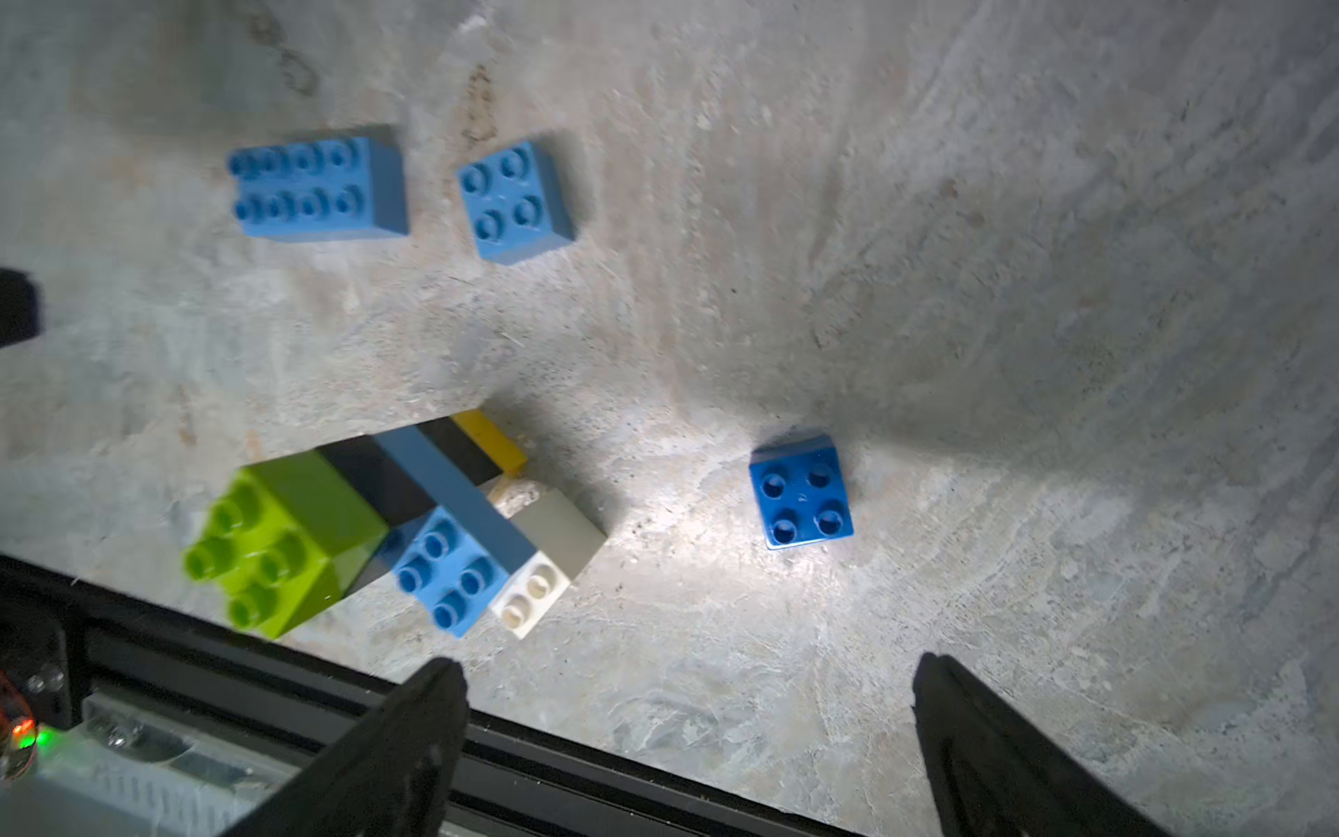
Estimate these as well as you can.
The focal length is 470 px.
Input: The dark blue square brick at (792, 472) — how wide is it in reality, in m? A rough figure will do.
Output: That'd be about 0.03 metres.
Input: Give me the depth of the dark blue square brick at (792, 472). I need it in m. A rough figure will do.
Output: Its depth is about 0.17 metres.
